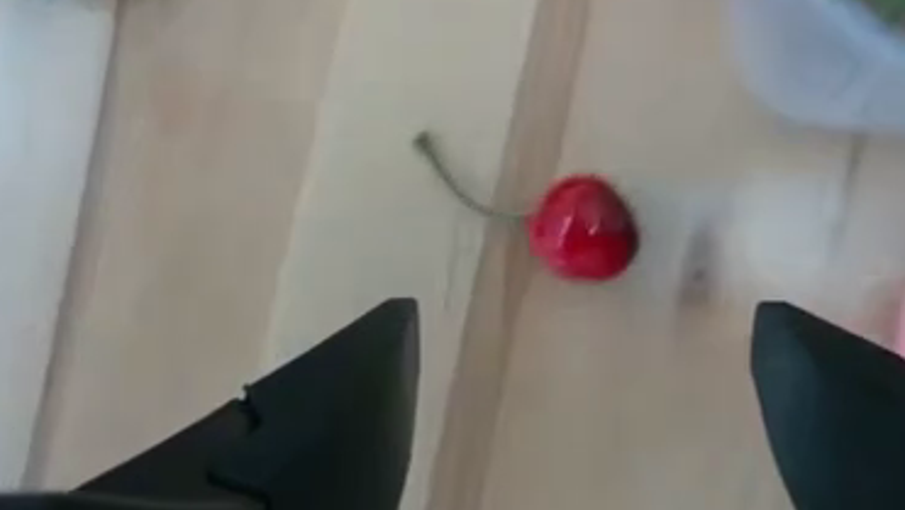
Width of the red cherry at (584, 233) greater than 6cm? Yes or no?
Answer: no
Camera distance of the red cherry at (584, 233) (cm)?
Answer: 16.4cm
